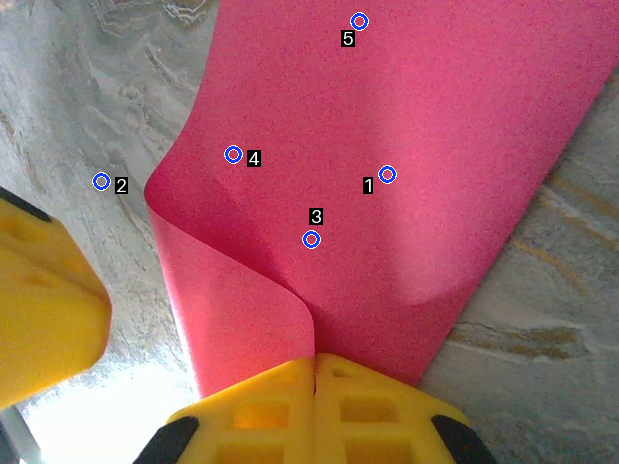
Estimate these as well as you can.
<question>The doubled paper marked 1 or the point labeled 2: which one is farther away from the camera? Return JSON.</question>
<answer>{"value": "point labeled 2"}</answer>
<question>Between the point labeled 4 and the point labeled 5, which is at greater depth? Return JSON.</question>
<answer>{"value": "point labeled 4"}</answer>
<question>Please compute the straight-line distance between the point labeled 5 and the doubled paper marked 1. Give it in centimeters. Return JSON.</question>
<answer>{"value_cm": 3.3}</answer>
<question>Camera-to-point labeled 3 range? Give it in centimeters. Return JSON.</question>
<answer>{"value_cm": 9.2}</answer>
